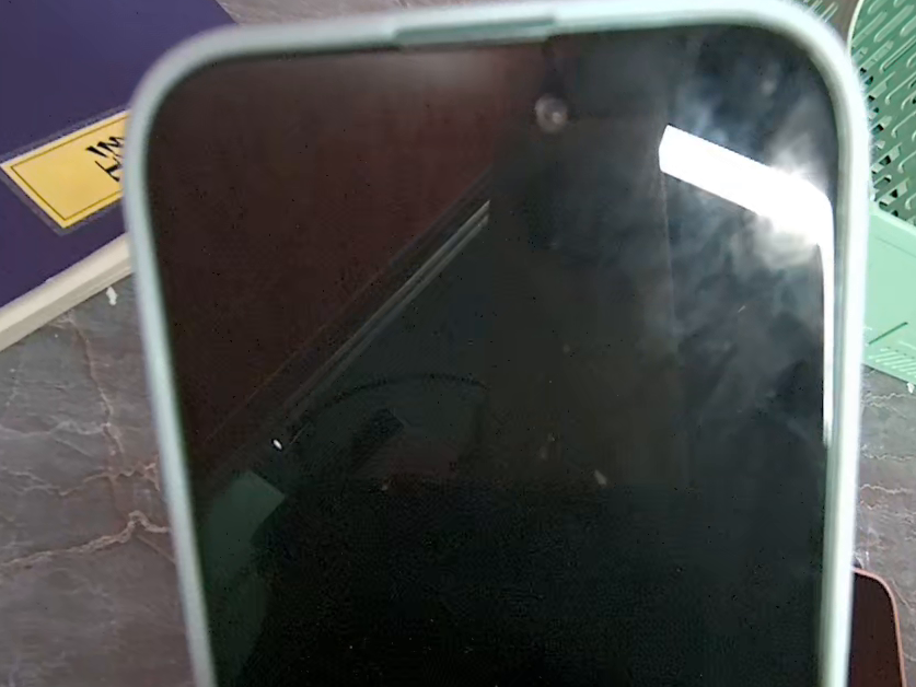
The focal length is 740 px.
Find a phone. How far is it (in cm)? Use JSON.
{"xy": [501, 228], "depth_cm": 7.5}
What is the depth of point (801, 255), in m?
0.074
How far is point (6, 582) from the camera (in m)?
0.206
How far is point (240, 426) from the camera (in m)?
0.080
